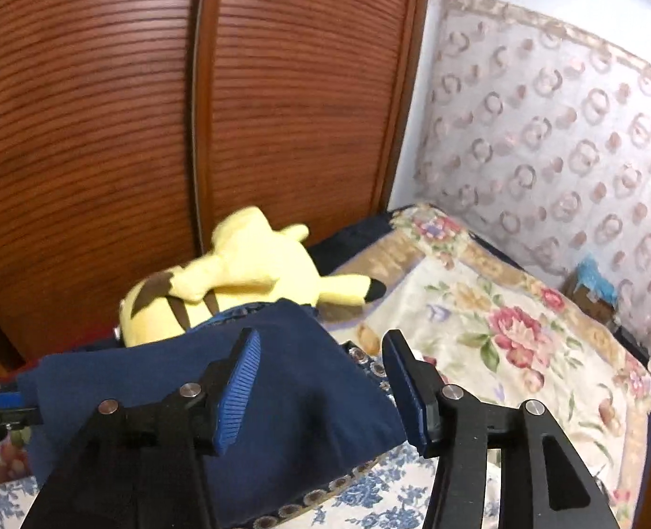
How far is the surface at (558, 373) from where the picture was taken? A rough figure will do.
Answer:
I'd estimate 61 centimetres.
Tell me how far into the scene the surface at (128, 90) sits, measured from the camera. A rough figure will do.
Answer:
It's roughly 40 centimetres from the lens.
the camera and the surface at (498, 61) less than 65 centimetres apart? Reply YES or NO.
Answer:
NO
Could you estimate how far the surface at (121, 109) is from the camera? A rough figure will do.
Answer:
Roughly 41 centimetres.
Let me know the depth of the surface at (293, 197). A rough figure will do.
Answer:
Roughly 84 centimetres from the viewpoint.
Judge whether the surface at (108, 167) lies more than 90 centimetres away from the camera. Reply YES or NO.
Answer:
NO
